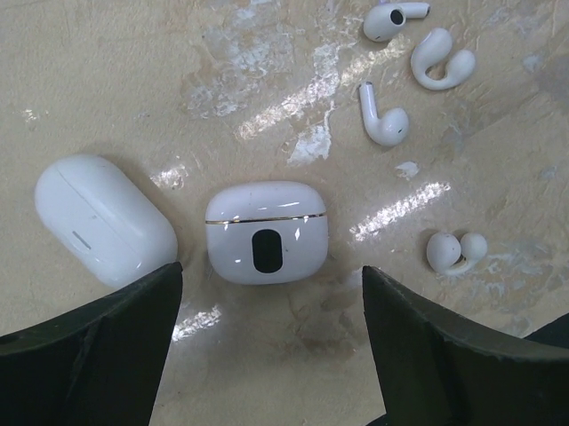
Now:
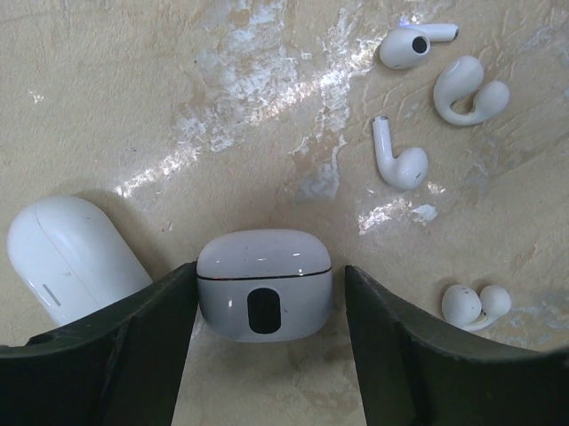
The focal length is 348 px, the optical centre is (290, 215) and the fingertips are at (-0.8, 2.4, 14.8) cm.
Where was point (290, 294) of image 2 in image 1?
[290, 234]
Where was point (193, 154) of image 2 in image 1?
[201, 119]
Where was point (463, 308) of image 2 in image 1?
[445, 248]
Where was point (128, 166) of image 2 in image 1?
[142, 130]
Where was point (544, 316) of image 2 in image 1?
[518, 262]
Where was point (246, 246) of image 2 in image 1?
[250, 192]
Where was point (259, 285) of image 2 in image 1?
[262, 226]
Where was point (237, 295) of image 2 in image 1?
[243, 236]
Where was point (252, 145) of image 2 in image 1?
[253, 109]
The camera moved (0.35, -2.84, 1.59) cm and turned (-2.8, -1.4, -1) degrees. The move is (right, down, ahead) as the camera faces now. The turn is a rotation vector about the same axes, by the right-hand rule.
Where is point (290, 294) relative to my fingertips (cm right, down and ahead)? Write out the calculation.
In image 1: (290, 234)
Lens distortion: small
Without the rotation = (290, 234) rotated by (2.8, 1.4, 1) degrees = (298, 217)
Parallax in y = 217 - 294 = -77 px
Pixels from centre = 217 - 215 = 2 px
Depth = (focal length * move down - pixels from centre * move ahead) / parallax = (348 * (-2.84) - 2 * 1.59) / (-77) = (-988.32 - 3.18) / (-77) = -991.5 / (-77) = 12.9 cm
Right of the camera = (x - centre x) * depth / focal length = (290 - 290) * 12.9 / 348 = 0.0 cm
Down from the camera = (y - centre y) * depth / focal length = (294 - 215) * 12.9 / 348 = 2.9 cm
From the fingertips = (right, down, depth) - fingertips = (0.0, 2.9, 12.9) - (-0.8, 2.4, 14.8) = (0.8, 0.5, -1.9) cm
Between the fingers? maybe
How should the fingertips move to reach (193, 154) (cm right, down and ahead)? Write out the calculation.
In image 1: (201, 119)
Lens distortion: small
Without the rotation = (201, 119) rotated by (2.8, 1.4, 1) degrees = (211, 100)
Parallax in y = 100 - 154 = -54 px
Pixels from centre = 100 - 215 = -115 px
Depth = (focal length * move down - pixels from centre * move ahead) / parallax = (348 * (-2.84) - (-115) * 1.59) / (-54) = (-988.32 - (-182.85)) / (-54) = -805.47 / (-54) = 14.9 cm
Right of the camera = (x - centre x) * depth / focal length = (193 - 290) * 14.9 / 348 = -4.2 cm
Down from the camera = (y - centre y) * depth / focal length = (154 - 215) * 14.9 / 348 = -2.6 cm
From the fingertips = (right, down, depth) - fingertips = (-4.2, -2.6, 14.9) - (-0.8, 2.4, 14.8) = (-3.4, -5.0, 0.1) cm
Between the fingers? no
